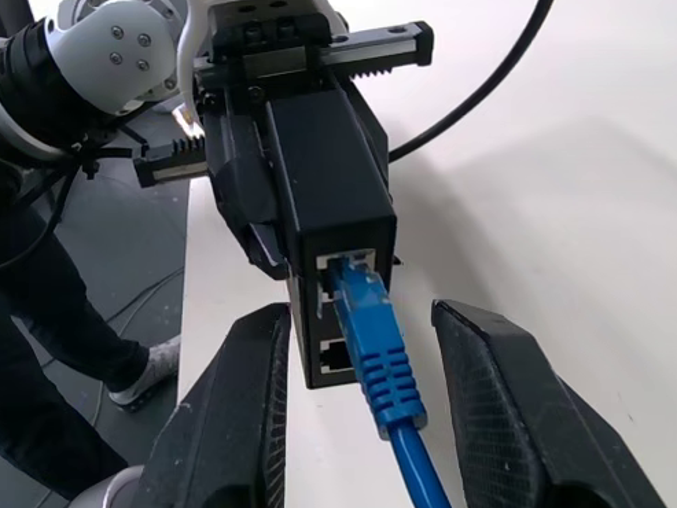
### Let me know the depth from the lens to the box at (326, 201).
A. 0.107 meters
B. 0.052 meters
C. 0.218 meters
A

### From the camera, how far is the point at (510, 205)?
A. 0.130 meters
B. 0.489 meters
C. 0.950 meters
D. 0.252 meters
D

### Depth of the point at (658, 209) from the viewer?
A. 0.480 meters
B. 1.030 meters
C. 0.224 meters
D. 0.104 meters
C

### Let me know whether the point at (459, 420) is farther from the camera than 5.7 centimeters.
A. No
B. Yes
B

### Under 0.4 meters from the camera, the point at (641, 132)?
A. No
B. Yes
B

